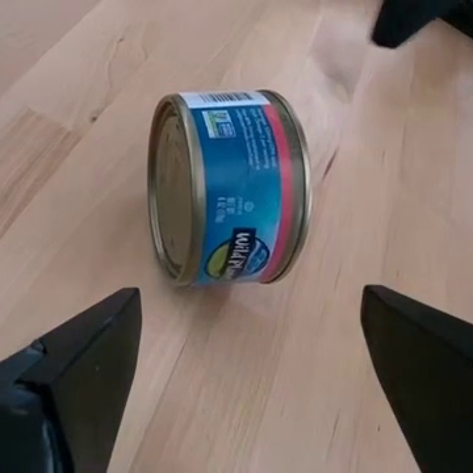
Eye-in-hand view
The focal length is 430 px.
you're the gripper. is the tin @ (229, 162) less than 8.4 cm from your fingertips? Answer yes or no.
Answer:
Yes.
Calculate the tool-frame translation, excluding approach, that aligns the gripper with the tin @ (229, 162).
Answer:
0.2 cm to the left / 2.9 cm up.
